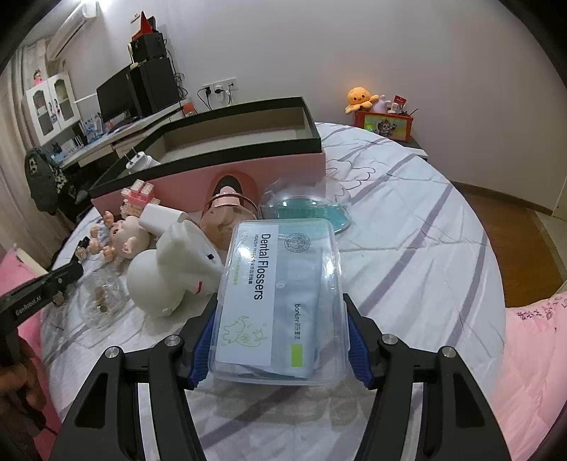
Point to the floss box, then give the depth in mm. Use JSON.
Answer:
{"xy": [280, 291], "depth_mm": 97}

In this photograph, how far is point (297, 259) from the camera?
108 millimetres

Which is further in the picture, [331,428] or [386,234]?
[386,234]

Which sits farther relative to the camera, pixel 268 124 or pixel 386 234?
pixel 268 124

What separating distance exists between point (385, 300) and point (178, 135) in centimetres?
42.8

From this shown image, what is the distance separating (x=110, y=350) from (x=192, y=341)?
38 mm

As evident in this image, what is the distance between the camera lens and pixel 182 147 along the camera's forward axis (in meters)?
0.36

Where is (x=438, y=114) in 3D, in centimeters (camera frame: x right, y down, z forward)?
(104.7, -84.9, 96.1)

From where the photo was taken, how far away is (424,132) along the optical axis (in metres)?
1.09

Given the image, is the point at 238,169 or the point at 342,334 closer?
the point at 342,334

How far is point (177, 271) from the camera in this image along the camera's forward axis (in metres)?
0.12

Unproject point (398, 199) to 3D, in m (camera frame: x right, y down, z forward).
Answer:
(0.113, -0.042, 0.184)

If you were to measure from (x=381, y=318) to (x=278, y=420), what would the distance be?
8.0 centimetres

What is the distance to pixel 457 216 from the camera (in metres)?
0.16

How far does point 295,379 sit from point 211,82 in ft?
5.25

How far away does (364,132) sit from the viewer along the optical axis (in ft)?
1.01

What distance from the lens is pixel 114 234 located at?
0.532 feet

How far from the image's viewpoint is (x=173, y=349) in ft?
0.22
